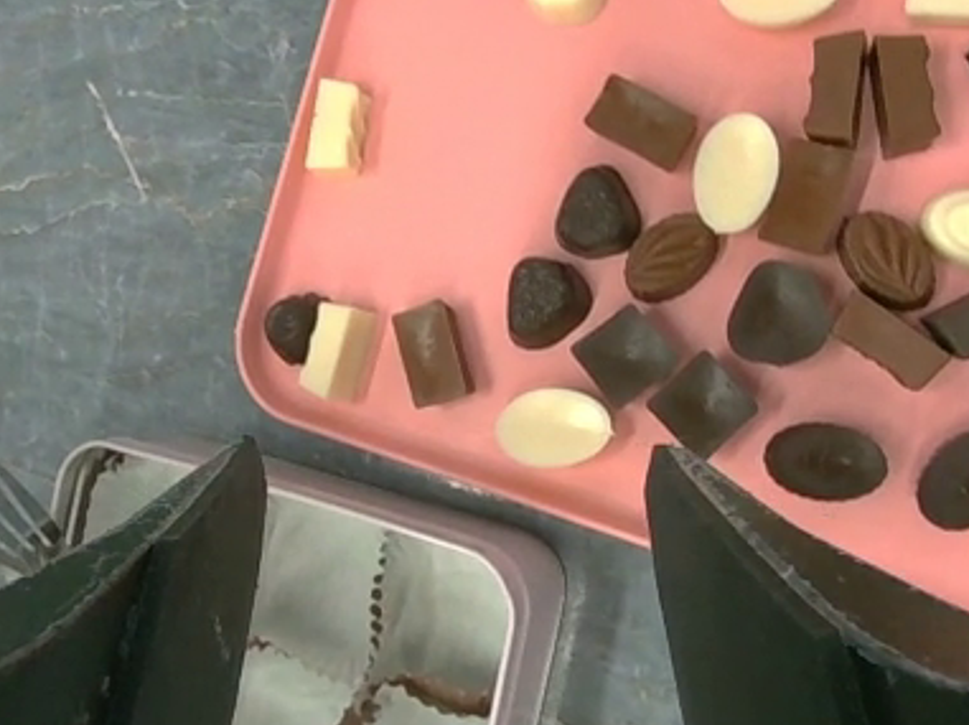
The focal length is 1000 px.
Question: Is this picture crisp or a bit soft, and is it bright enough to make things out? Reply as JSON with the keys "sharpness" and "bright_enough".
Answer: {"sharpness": "a bit soft", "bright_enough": true}

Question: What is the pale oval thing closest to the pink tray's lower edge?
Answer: A white chocolate

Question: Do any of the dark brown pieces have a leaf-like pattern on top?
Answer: Yes, a couple of the brown oval ones have leaf-like ridges.

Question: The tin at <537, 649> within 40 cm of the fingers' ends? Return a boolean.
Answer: true

